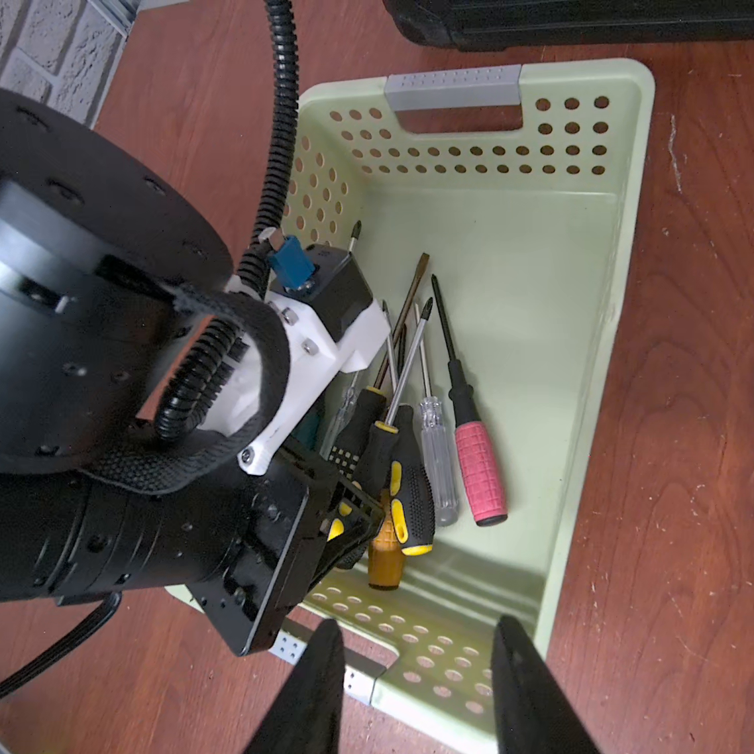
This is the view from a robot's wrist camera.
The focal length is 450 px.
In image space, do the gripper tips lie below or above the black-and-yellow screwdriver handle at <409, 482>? Below
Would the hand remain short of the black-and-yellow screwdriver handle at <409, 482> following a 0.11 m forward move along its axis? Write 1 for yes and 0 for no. 1
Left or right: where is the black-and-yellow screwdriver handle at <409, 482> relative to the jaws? Left!
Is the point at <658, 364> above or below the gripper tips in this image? Above
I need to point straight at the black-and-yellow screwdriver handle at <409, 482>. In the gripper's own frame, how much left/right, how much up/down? Left by 0.012 m, down by 0.077 m
